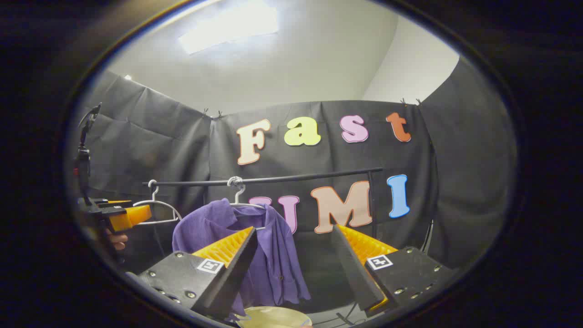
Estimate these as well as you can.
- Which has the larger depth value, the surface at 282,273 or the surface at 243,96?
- the surface at 243,96
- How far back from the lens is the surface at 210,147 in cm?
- 96.4 centimetres
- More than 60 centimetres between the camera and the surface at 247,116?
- yes
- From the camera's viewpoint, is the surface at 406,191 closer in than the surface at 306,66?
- yes
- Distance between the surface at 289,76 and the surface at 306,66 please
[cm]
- 30.2 centimetres
